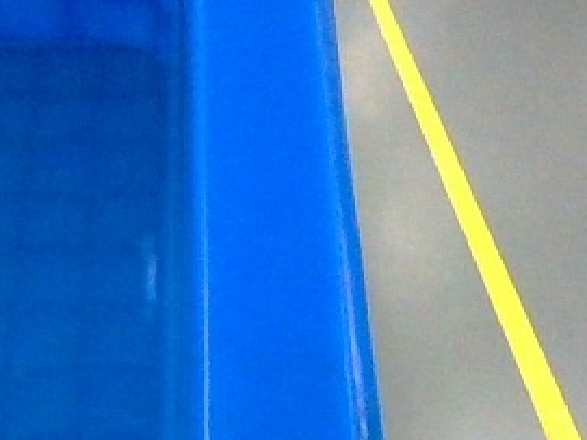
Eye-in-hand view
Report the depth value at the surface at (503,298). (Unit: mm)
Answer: approximately 1694 millimetres
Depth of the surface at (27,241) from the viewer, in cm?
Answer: approximately 26.9 centimetres
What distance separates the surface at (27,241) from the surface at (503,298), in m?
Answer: approximately 1.506 metres
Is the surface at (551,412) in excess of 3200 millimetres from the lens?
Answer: nope
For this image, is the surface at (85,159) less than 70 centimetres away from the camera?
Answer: yep
